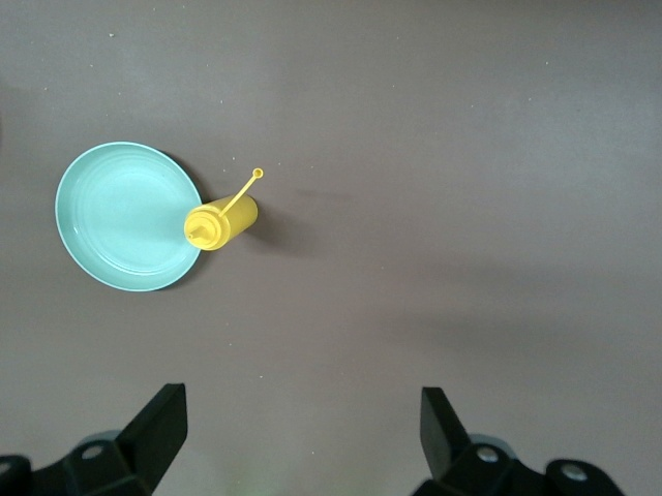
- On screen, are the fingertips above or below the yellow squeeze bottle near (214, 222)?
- The fingertips appear below the yellow squeeze bottle near (214, 222) in the camera image.
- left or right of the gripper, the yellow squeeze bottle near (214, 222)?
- The yellow squeeze bottle near (214, 222)? left.
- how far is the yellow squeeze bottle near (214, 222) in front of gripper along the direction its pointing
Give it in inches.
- I'd say 9.4 inches.
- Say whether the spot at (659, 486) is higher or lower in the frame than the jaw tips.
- The spot at (659, 486) is lower in the frame.
